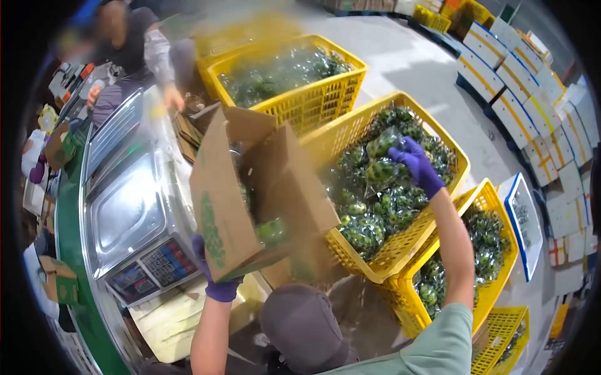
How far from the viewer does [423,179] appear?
0.36 m

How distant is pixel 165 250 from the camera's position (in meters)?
0.28

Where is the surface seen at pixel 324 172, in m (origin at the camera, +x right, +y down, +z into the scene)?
(0.044, -0.072, 0.708)

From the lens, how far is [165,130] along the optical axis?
45.4cm

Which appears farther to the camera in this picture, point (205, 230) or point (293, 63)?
point (293, 63)

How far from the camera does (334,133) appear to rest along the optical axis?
1.897ft

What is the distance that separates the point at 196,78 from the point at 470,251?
5.067 ft

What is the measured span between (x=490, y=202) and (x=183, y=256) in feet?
3.48

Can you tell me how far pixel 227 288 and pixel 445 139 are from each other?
0.83 metres

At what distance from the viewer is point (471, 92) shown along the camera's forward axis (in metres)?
1.28

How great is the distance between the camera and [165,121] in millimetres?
489

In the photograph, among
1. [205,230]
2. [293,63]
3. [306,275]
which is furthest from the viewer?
[293,63]

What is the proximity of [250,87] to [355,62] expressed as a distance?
47.2 cm

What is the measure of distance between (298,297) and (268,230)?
11.1 cm

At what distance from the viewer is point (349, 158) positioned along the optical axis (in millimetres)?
701

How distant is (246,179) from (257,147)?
73 mm

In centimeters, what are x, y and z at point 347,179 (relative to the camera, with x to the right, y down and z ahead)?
(12.7, -4.5, 70.5)

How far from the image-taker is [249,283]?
427 millimetres

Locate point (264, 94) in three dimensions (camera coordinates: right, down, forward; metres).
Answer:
(-0.186, -0.378, 0.663)

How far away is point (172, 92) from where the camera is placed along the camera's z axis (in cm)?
58.0

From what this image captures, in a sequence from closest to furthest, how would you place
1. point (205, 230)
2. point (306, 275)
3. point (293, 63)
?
point (205, 230)
point (306, 275)
point (293, 63)
